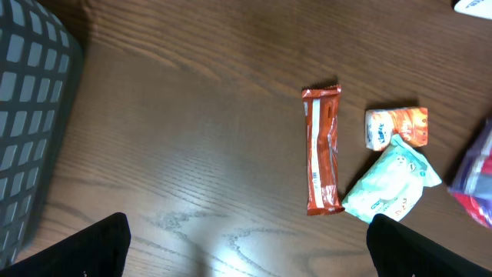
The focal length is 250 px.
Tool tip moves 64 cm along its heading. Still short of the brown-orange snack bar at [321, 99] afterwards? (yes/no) No.
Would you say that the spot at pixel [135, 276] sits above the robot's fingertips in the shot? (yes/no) No.
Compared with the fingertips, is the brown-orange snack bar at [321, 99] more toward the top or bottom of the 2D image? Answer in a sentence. The brown-orange snack bar at [321, 99] is nearer the top of the 2D image than the fingertips.
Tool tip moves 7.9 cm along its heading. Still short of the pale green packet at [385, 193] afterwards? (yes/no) Yes.
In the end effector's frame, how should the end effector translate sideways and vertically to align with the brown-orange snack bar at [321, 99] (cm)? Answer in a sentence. The alignment correction needed for the brown-orange snack bar at [321, 99] in gripper coordinates is 10.2 cm right and 3.0 cm down.
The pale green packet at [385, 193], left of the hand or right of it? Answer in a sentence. To center on the pale green packet at [385, 193], the arm must translate right.
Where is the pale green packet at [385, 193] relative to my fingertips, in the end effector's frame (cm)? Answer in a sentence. In the end effector's frame, the offset from the fingertips to the pale green packet at [385, 193] is 18.1 cm right, 13.5 cm down and 19.1 cm forward.
